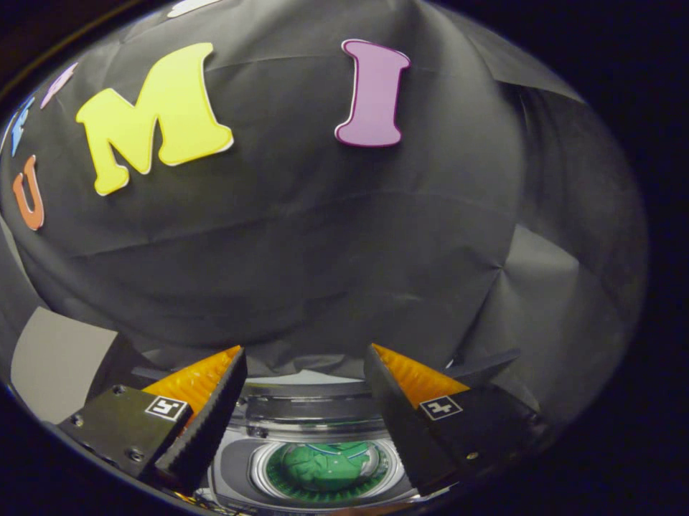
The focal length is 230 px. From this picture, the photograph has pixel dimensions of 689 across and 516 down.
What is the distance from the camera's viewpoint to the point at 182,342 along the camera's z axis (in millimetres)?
658

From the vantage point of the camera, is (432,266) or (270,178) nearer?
(270,178)

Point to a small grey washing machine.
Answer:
[235, 469]

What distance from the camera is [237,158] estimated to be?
0.34 m

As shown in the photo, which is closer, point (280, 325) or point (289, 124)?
point (289, 124)

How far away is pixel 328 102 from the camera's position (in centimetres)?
30.5

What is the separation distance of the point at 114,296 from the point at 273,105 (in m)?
0.80

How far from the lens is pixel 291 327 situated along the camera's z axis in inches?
27.29

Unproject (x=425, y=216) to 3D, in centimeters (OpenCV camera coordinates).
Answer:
(18.4, -10.4, 48.6)

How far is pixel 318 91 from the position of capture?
0.937ft

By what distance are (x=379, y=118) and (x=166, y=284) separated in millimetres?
675

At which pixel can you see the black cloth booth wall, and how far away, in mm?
[288,251], 502 mm

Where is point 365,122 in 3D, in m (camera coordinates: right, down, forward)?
(0.048, -0.274, 0.343)

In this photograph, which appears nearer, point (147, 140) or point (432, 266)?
point (147, 140)

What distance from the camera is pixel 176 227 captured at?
1.271 feet

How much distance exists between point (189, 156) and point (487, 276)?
2.435ft

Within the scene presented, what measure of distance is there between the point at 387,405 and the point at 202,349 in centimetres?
89.4

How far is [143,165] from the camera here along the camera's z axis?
26.6cm

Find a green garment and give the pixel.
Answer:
[329, 464]

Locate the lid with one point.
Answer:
(303, 402)

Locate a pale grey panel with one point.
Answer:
[55, 362]

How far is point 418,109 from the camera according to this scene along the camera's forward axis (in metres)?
0.33
